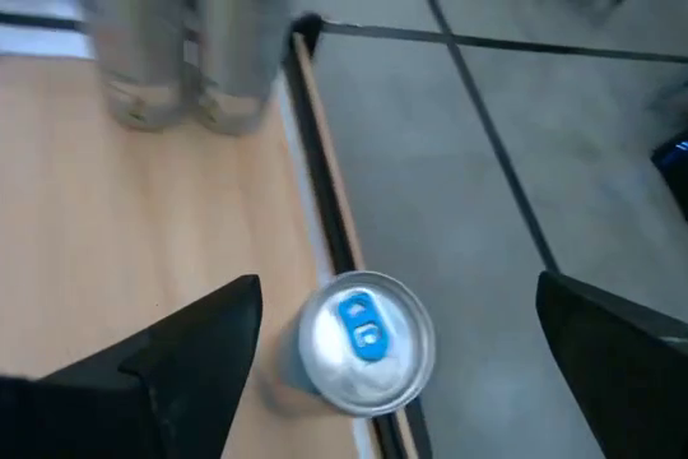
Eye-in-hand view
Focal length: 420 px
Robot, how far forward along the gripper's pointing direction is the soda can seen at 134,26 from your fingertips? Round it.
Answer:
approx. 14 cm
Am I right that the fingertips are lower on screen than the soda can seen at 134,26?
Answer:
yes
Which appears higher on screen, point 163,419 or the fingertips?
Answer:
the fingertips
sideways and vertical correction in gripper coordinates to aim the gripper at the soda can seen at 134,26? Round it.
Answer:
13 cm to the left and 8 cm up
